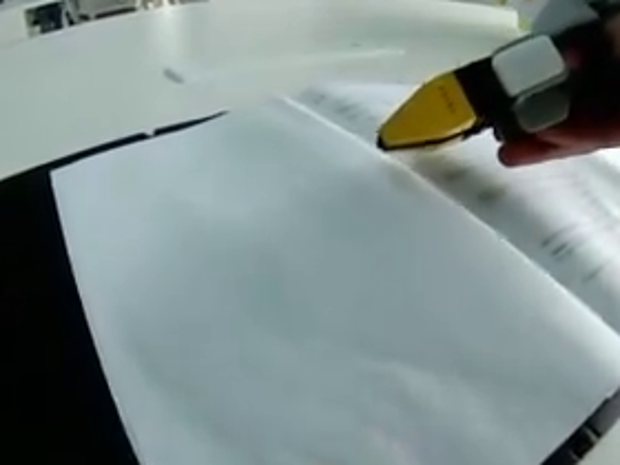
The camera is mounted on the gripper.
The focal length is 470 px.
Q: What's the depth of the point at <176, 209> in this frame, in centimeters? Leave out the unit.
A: 23.5
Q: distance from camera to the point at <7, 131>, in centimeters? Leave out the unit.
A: 34.7
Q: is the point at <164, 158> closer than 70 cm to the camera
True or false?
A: True
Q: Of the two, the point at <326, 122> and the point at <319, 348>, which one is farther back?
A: point at <326, 122>
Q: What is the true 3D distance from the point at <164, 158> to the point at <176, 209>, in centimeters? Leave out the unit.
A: 6.2
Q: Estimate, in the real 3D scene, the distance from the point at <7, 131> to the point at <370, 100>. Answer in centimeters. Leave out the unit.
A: 31.1
